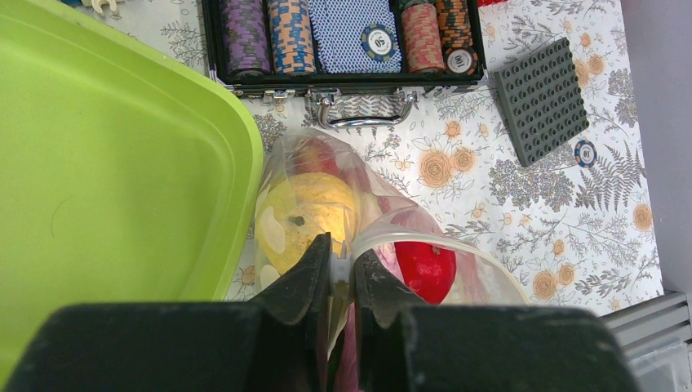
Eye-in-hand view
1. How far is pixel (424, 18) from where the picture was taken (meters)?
Roughly 0.367 m.
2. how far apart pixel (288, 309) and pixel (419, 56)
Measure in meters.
Roughly 0.353 m.
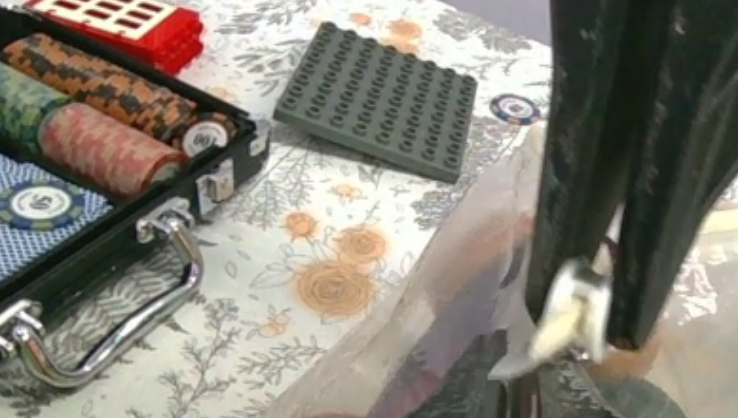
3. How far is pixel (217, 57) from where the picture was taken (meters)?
Roughly 0.643 m.
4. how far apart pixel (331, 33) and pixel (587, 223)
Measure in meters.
Roughly 0.536 m.
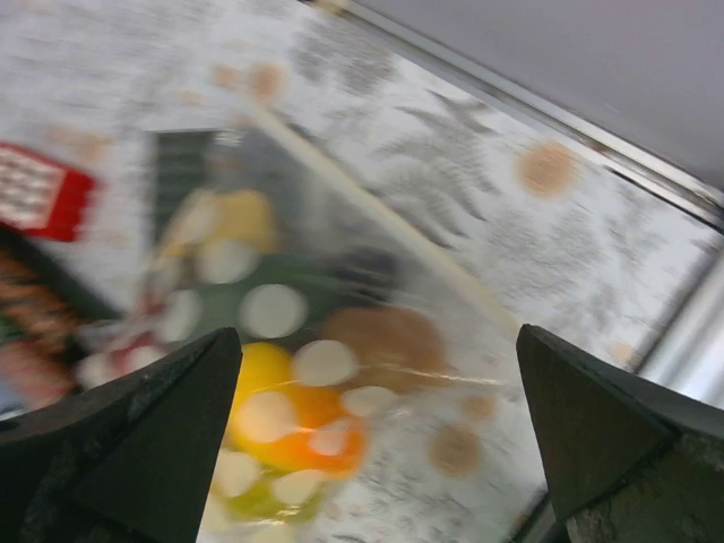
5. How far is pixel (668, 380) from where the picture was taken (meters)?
Roughly 0.322 m.
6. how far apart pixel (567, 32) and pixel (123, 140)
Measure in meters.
Roughly 0.373 m.
